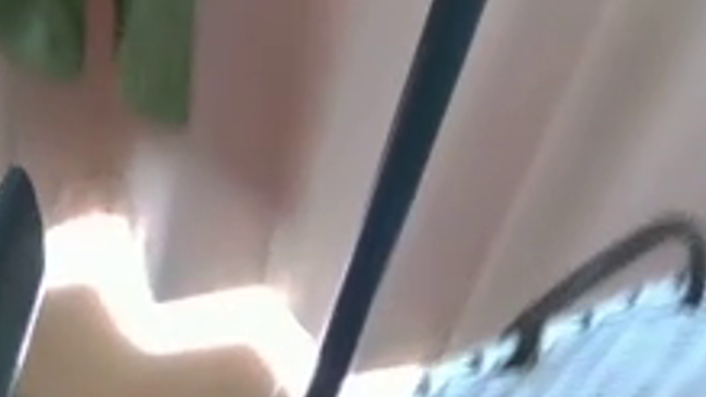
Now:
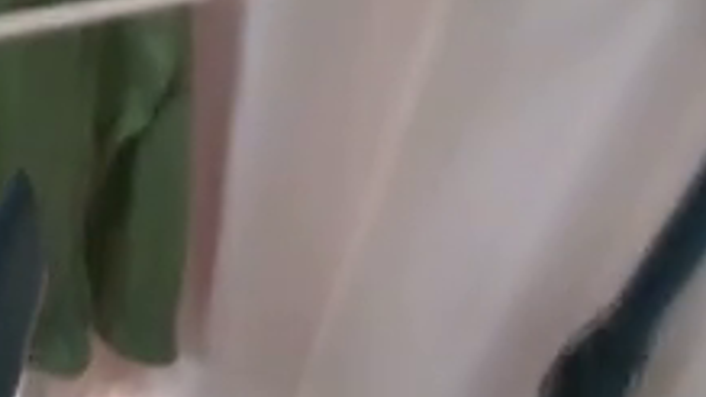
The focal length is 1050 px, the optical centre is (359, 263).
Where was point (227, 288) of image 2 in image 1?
[210, 4]
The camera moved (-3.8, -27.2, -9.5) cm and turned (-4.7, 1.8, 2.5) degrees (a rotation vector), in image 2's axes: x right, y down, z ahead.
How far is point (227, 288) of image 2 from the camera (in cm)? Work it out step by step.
In image 1: (210, 4)
Lens distortion: small
Corrected for the turn = (210, 4) rotated by (4.7, -1.8, -2.5) degrees = (159, -83)
Parallax in y = -83 - 288 = -371 px
Pixels from centre = -83 - 263 = -346 px
Depth = (focal length × move down - pixels from centre × move ahead) / parallax = (1050 × (-27.2) - (-346) × (-9.5)) / (-371) = (-28560 - 3287) / (-371) = -31847 / (-371) = 85.8 cm
